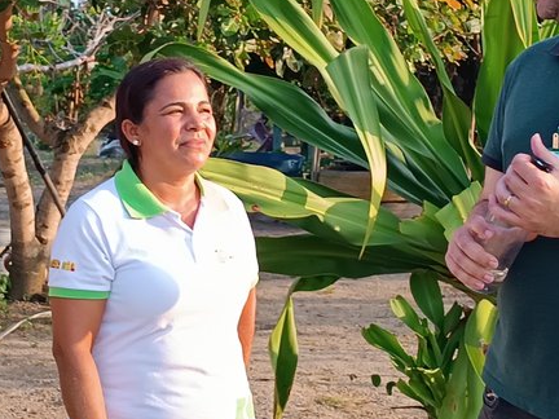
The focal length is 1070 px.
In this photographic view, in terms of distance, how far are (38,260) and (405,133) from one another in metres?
4.03

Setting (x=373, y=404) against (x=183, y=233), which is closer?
(x=183, y=233)

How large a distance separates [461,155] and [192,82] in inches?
59.8

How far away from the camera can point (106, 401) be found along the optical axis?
2.13 meters

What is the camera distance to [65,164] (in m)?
6.88

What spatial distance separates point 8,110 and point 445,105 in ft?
11.5

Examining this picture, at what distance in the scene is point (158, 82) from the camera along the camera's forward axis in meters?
2.22

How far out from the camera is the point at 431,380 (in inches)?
142

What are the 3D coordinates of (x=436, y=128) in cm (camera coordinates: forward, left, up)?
(356, -52, 27)

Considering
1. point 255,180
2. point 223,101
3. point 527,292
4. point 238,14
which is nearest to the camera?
point 527,292

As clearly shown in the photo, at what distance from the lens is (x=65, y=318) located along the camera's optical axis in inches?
81.7

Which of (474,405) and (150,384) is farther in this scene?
(474,405)

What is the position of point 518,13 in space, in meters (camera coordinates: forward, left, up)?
(3.35, -0.75, 0.61)

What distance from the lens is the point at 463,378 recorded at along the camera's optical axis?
330 cm

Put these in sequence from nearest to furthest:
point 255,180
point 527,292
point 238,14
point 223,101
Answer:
1. point 527,292
2. point 255,180
3. point 238,14
4. point 223,101

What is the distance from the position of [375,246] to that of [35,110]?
4396 mm

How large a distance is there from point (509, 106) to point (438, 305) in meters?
1.58

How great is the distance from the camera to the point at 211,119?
2204 millimetres

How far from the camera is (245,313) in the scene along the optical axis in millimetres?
2464

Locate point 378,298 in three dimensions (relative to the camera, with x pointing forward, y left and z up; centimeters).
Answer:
(799, -73, -65)

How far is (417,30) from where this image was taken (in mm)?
3615

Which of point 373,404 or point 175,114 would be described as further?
point 373,404

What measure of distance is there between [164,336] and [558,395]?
0.75 m
